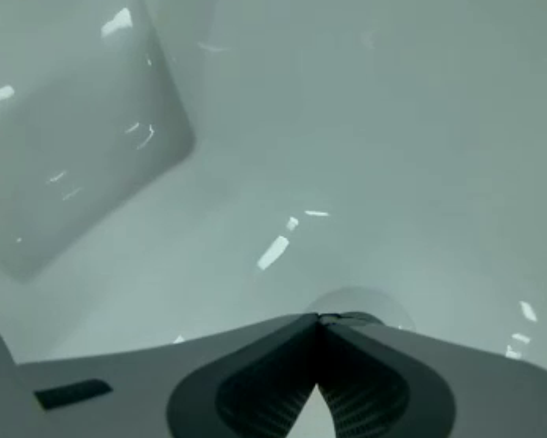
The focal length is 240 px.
how far is pixel (112, 90) from pixel (119, 112) in real life
Measure in mm. A rough figure will do. Answer: About 55mm.
What's the z-distance of pixel (112, 90) from the camera in mm? A rough figure will do. Answer: About 436mm.
Find the distance between pixel (134, 100) and pixel (107, 118). Measure in mm. A rough figure will do. Answer: About 72mm.
Let me know the depth of pixel (134, 100). Measure in mm. A rough figure will do. Answer: About 441mm.
How far does pixel (119, 112) lie from the point of view of this shot in mm? A rough figure will do. Answer: About 444mm.
So is pixel (107, 118) further from the camera than 300mm, would you say? Reply YES or NO. Answer: YES.
